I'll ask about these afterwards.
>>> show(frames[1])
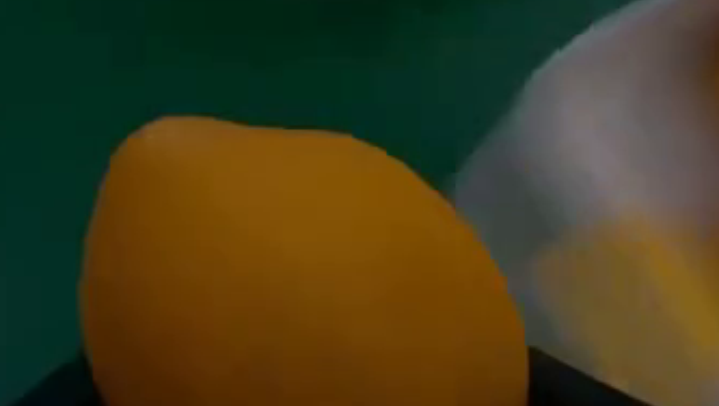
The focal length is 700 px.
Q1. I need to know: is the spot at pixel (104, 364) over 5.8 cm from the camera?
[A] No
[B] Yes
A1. [B]

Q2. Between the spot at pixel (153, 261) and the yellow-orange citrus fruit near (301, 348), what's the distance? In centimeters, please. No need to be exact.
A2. 2 cm

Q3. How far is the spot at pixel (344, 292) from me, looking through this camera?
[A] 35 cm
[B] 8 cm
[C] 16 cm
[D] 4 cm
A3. [B]

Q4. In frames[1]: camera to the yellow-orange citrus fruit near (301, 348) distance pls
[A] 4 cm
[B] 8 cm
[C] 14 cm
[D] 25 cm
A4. [B]

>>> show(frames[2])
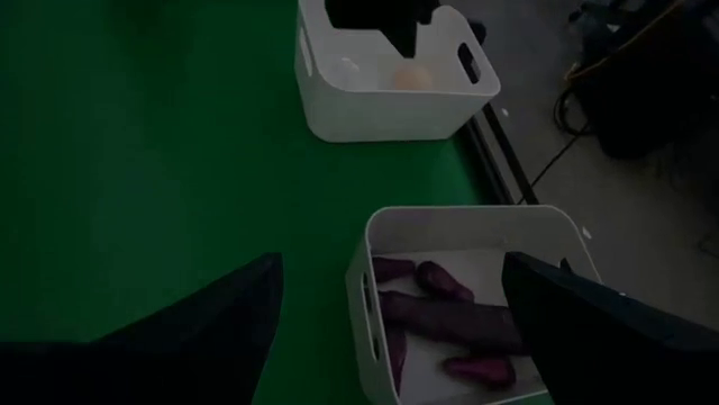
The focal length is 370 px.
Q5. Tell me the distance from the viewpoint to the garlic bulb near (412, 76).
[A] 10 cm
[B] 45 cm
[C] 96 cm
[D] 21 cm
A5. [B]

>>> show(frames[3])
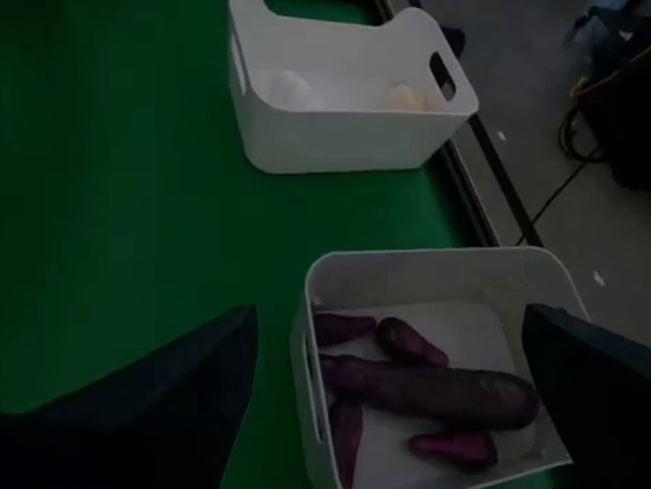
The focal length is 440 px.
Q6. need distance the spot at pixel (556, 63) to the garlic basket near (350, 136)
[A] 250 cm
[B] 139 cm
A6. [A]

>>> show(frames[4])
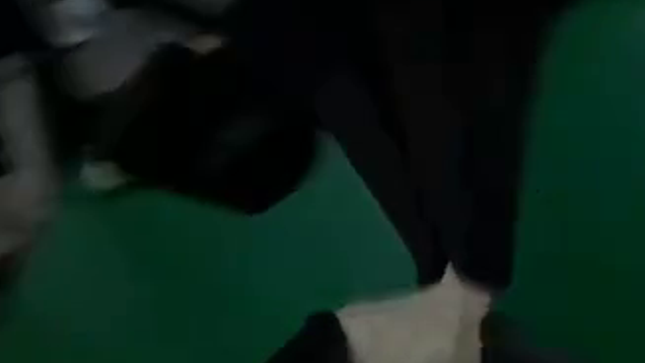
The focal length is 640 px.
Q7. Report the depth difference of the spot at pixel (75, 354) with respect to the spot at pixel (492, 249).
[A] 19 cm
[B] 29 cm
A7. [B]

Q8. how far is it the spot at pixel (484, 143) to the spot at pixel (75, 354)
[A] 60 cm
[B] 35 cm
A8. [B]

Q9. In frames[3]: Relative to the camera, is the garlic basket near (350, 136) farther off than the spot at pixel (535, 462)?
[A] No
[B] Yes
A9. [B]

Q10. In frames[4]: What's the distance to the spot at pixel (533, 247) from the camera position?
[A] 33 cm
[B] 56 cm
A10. [A]

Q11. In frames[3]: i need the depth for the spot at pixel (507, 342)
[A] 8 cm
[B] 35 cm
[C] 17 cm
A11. [B]

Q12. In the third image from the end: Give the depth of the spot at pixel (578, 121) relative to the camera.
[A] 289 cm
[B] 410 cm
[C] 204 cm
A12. [C]

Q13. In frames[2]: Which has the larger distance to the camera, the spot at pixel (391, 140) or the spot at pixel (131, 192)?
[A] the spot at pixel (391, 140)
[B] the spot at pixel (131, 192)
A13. [A]

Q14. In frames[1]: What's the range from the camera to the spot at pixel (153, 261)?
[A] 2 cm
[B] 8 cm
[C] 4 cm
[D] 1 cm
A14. [B]

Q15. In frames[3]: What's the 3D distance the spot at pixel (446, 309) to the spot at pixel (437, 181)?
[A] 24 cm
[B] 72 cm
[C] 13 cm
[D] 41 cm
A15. [C]

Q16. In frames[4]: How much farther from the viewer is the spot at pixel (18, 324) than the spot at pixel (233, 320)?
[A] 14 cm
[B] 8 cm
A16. [B]

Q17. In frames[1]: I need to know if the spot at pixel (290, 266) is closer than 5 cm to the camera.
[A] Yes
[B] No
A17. [B]

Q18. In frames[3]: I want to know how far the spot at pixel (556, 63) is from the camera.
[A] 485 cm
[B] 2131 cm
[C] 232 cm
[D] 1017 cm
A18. [C]

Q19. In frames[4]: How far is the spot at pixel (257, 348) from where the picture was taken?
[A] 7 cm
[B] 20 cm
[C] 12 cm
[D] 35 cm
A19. [D]

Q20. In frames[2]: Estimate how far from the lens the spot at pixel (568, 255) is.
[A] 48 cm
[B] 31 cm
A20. [B]

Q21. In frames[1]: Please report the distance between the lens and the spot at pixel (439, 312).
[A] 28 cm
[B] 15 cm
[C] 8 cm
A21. [C]

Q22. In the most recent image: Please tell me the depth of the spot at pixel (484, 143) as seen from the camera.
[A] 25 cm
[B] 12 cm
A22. [B]

